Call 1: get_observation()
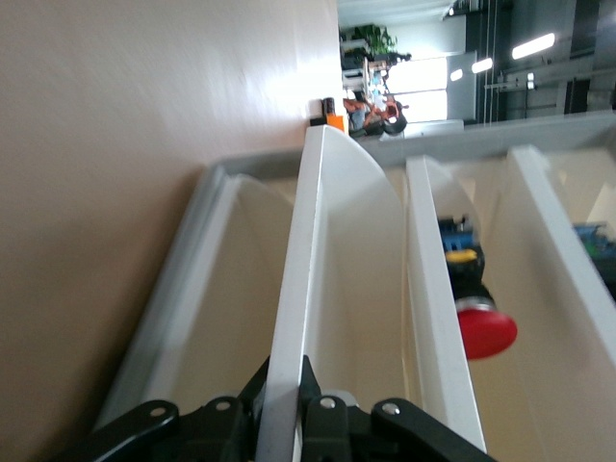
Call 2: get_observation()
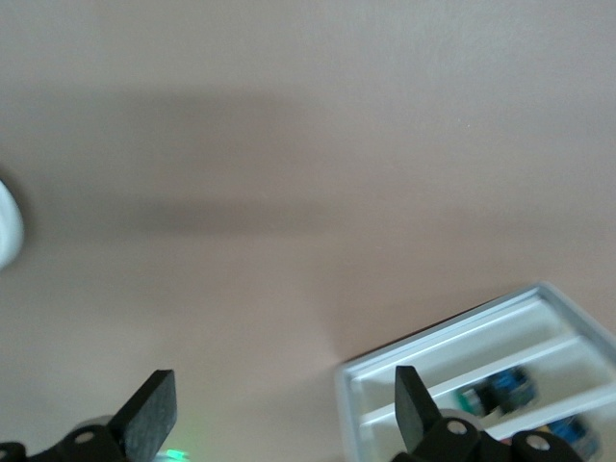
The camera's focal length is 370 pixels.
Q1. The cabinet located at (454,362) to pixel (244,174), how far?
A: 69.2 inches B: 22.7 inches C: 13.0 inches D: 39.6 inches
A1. C

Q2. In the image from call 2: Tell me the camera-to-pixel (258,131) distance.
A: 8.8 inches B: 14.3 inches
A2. B

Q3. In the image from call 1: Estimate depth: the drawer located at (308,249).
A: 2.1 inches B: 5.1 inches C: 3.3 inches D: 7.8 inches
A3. D

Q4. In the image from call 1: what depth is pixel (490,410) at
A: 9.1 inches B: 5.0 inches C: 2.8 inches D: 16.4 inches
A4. A

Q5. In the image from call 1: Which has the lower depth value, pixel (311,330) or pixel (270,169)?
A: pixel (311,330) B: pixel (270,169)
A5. A

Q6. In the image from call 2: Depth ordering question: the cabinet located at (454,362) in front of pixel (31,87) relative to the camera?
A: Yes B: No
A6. B

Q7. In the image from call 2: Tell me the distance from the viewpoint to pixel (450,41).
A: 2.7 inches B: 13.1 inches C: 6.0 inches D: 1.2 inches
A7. B

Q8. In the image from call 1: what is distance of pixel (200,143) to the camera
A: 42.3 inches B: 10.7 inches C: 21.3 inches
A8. B

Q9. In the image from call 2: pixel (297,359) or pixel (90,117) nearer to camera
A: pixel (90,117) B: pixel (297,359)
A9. A

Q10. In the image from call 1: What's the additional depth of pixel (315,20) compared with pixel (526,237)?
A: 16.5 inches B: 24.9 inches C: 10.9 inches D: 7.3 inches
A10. B

